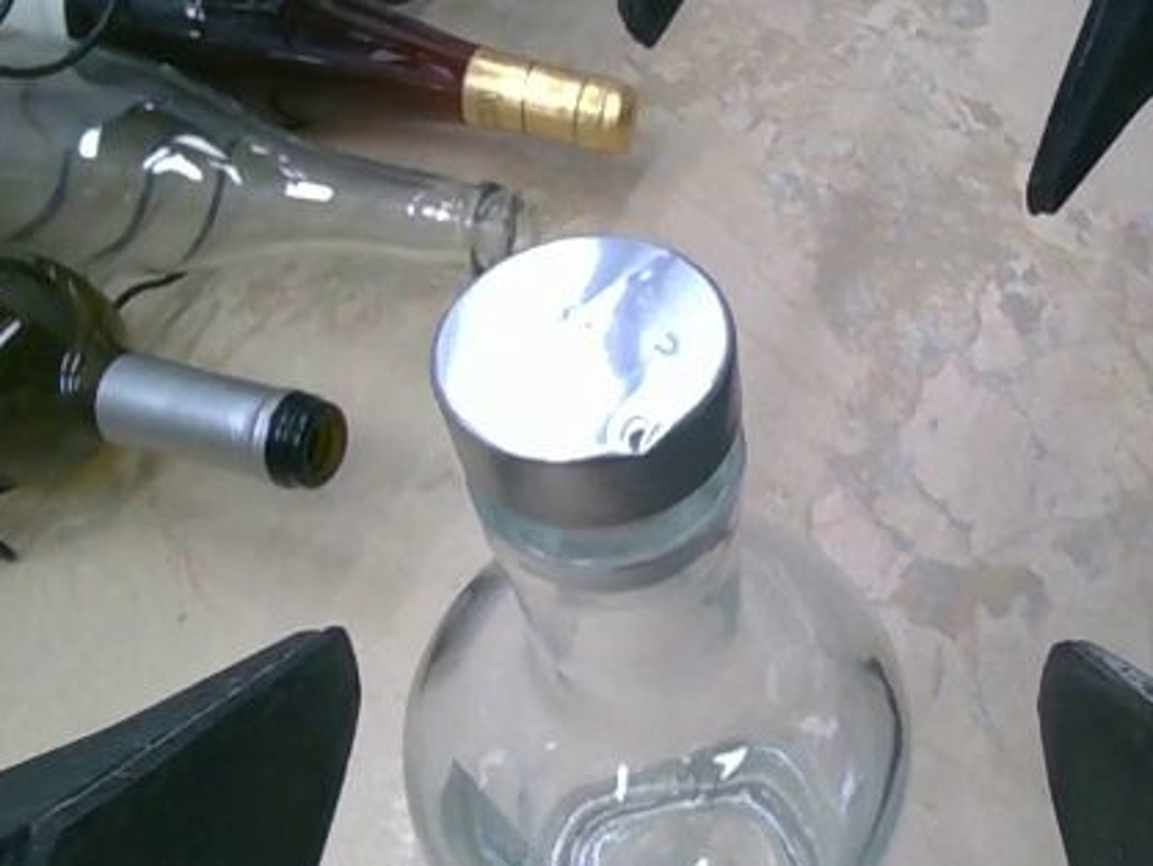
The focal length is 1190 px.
Q: how far is it the silver cap at pixel (588, 346) to the wine bottle at pixel (92, 166)
No need to be exact. Use a full sentence.
A: The distance from the silver cap at pixel (588, 346) to the wine bottle at pixel (92, 166) is 14 inches.
Q: How do the wine bottle at pixel (92, 166) and the silver cap compare, which is closer to the camera? Use a full sentence.
A: Out of the wine bottle at pixel (92, 166) and the silver cap, closest to the camera is the silver cap.
Q: check: width of the silver cap < 0.6 inches?
A: no
